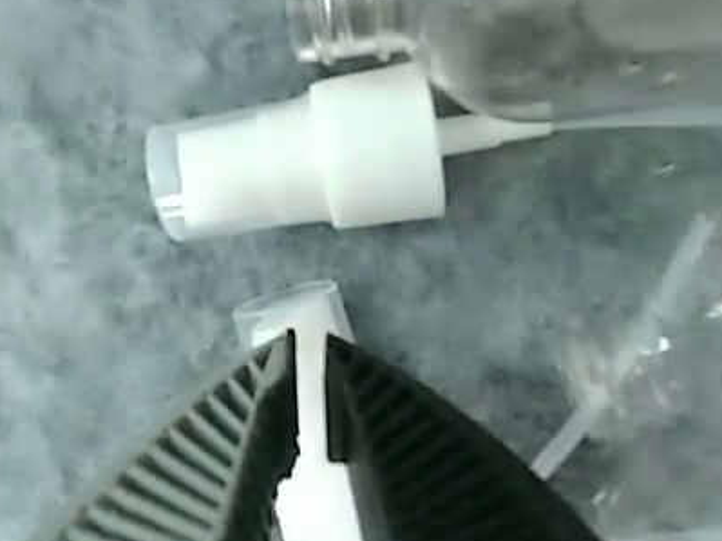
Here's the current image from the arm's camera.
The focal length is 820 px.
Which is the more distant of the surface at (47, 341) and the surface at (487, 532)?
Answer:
the surface at (47, 341)
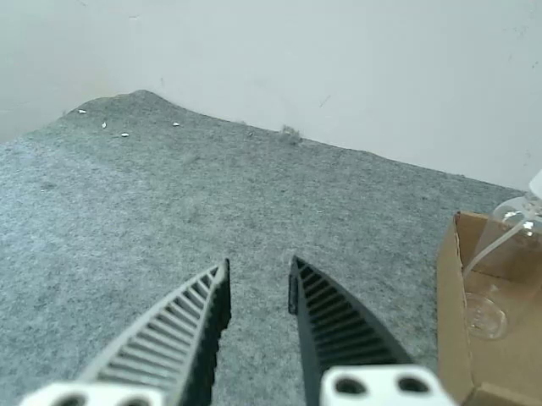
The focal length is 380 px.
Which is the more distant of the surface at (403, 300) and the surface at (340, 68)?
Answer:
the surface at (340, 68)
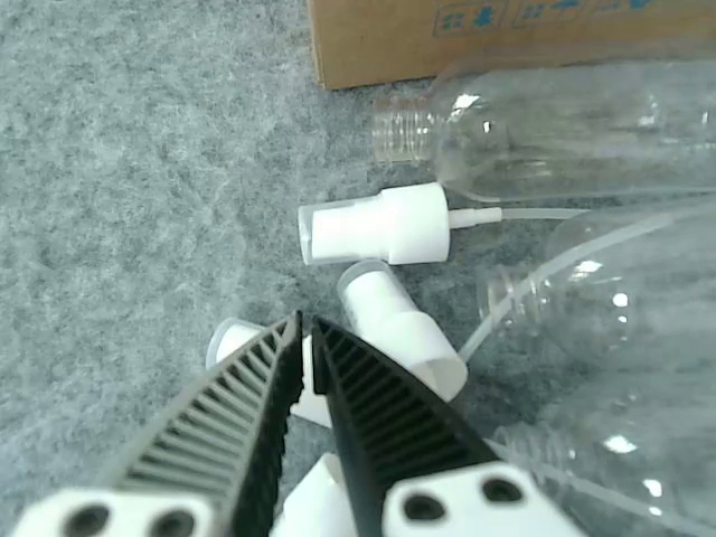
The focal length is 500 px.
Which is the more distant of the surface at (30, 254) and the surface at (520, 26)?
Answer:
the surface at (30, 254)
